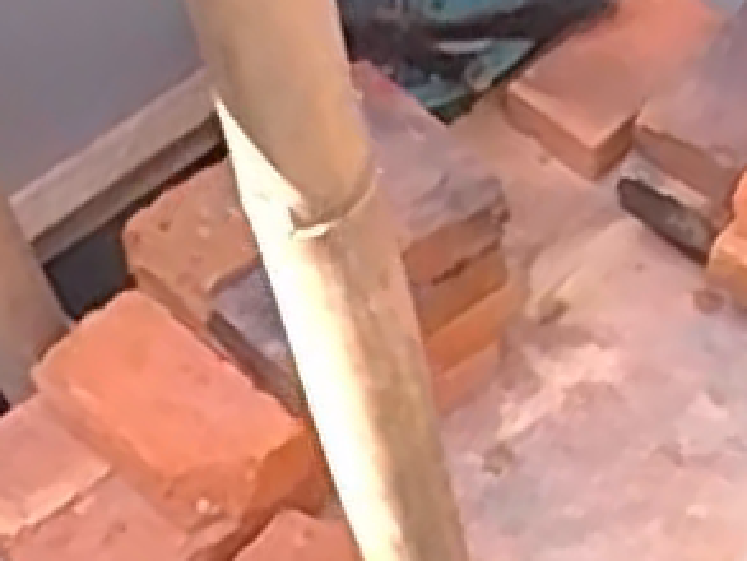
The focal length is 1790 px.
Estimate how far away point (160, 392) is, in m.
1.206
